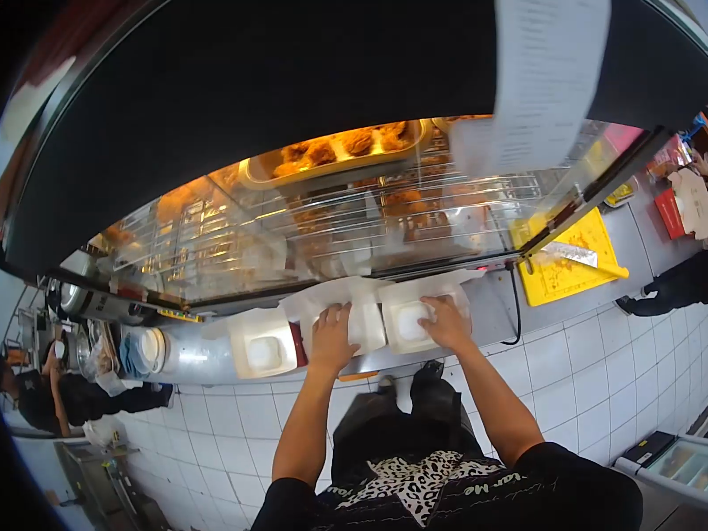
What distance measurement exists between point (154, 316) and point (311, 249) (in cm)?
73.1

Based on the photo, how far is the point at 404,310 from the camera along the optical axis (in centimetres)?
62.0

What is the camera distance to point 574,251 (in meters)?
0.555

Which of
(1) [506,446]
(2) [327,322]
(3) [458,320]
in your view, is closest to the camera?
(1) [506,446]

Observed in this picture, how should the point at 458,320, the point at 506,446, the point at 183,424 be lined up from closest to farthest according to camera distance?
the point at 506,446
the point at 458,320
the point at 183,424

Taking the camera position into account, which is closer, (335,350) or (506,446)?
(506,446)

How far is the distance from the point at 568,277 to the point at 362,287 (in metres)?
0.540

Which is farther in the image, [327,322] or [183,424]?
[183,424]

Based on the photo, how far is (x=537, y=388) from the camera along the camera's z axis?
117.6 cm

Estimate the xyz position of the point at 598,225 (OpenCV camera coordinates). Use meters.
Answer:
(0.721, -0.123, 0.560)

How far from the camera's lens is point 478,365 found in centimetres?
41.5

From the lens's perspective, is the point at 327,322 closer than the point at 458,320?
No

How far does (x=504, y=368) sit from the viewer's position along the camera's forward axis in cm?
126.5

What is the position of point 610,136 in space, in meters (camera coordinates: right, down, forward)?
(0.298, -0.158, 0.185)

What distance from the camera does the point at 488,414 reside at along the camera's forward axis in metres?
0.370

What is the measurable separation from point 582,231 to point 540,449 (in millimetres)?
628

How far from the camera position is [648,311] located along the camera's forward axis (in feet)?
3.371

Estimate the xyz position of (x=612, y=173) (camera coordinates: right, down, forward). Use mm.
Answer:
(300, -112, 196)

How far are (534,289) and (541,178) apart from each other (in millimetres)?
324

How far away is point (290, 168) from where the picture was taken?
33.2 cm

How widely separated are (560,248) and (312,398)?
0.690 metres

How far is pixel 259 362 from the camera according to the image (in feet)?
2.100

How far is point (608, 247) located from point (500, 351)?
3.073ft
